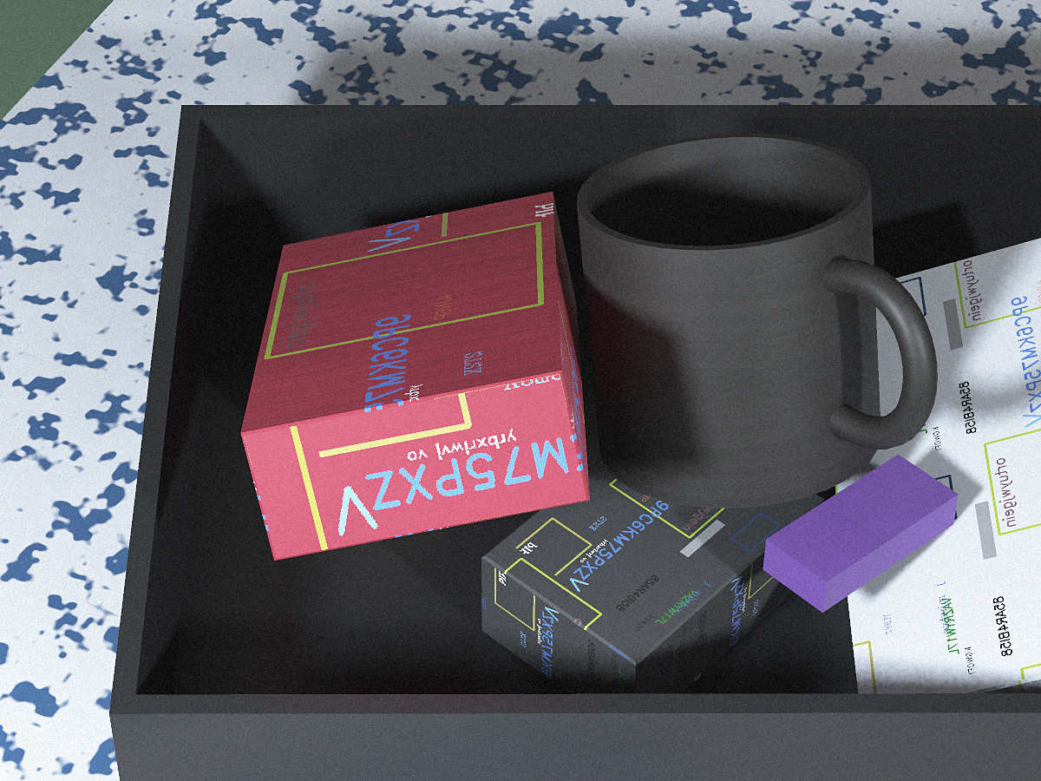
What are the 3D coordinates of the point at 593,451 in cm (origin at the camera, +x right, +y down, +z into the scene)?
(2.5, 2.1, 95.3)

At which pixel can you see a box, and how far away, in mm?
(418,379), 793 mm

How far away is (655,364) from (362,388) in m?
0.095

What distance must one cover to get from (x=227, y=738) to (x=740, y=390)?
7.11 inches

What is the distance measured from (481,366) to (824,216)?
14.8 cm

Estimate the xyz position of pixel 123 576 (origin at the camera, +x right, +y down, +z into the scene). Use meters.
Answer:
(-0.128, 0.060, 0.917)

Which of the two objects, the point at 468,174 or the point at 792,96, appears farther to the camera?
the point at 792,96

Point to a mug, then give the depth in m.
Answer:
[744,323], 0.824 m

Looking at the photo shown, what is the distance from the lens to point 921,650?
2.757 feet

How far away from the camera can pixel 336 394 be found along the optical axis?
796mm

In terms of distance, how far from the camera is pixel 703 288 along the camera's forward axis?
82.0cm

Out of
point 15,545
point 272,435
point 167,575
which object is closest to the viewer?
point 272,435

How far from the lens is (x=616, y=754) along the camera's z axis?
800mm

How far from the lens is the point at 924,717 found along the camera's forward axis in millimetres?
788

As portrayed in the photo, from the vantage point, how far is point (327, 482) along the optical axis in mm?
788

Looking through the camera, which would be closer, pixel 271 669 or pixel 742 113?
pixel 271 669

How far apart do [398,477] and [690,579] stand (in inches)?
4.74

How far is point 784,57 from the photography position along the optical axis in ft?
3.618

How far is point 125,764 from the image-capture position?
2.630 ft
